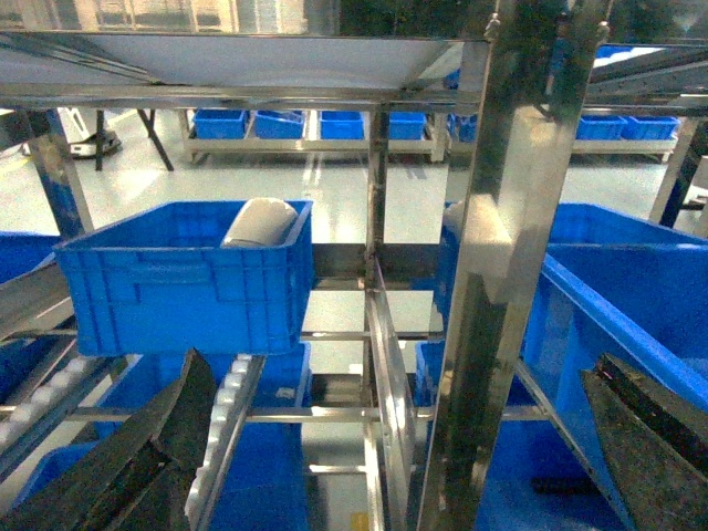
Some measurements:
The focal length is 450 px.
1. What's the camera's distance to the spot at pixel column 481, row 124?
I'd say 16.8 centimeters.
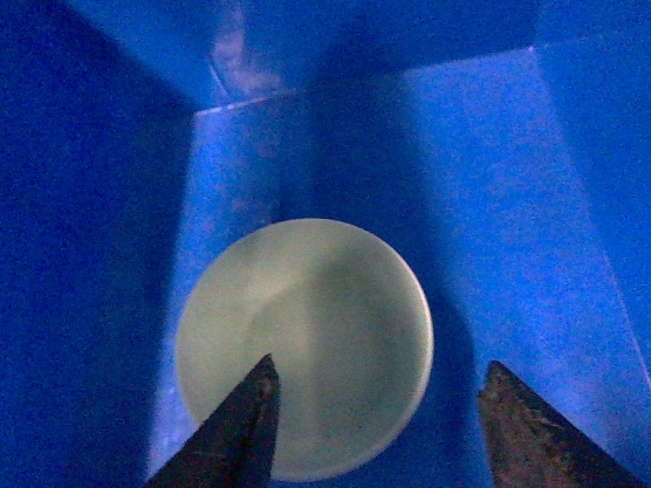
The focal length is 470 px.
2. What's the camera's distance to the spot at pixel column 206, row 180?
I'd say 34.5 centimeters.
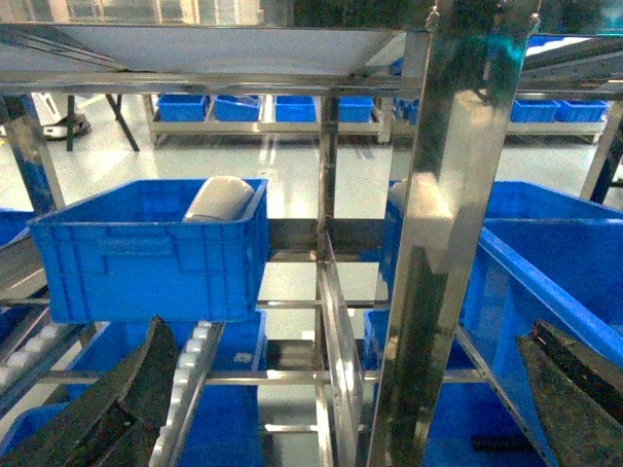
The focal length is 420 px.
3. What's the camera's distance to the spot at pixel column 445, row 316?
I'd say 22.2 centimeters.
